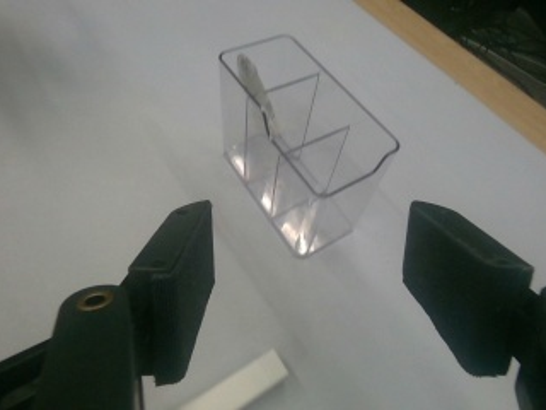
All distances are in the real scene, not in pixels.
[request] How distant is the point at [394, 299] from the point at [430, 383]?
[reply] 5.9 centimetres
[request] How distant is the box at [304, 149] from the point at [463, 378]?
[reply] 20.5 centimetres
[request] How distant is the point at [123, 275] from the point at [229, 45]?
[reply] 29.5 centimetres
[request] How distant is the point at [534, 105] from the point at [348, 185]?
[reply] 38.6 centimetres
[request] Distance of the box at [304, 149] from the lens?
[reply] 31.5 centimetres
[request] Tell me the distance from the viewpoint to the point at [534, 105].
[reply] 46.2 centimetres
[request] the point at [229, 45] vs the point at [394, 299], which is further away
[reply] the point at [229, 45]
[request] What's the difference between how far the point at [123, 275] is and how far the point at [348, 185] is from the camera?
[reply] 4.4 centimetres
